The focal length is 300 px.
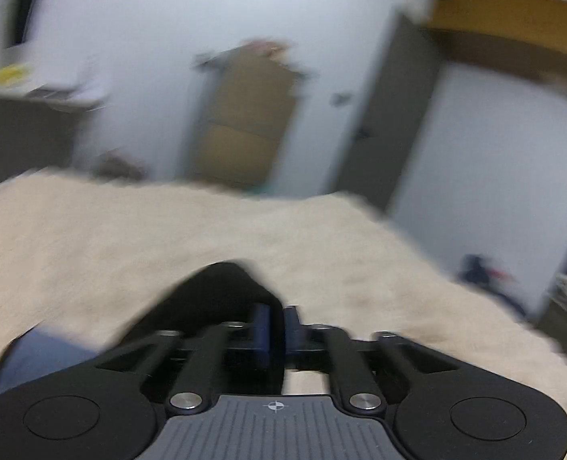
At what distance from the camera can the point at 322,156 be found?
1946 millimetres

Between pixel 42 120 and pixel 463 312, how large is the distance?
180.2 cm

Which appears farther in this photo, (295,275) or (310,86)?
(310,86)

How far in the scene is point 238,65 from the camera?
1.093 metres

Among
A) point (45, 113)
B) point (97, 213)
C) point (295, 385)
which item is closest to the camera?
point (295, 385)

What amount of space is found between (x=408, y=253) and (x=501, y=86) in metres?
1.977

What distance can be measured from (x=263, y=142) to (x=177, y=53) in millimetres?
666

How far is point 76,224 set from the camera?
18.03 inches

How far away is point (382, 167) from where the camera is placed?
86.79 inches

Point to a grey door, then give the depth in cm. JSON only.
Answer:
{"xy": [390, 118], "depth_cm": 202.0}

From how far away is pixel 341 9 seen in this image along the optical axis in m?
1.472

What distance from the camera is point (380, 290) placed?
58.5 centimetres

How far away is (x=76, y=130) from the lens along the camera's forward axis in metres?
1.205

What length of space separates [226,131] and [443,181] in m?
1.749

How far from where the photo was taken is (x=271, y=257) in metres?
0.581

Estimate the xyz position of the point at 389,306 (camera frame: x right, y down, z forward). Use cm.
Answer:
(20.2, 14.3, 54.2)

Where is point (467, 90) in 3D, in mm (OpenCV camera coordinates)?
(1465, -1128, 1901)

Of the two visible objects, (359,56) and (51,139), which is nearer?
(51,139)
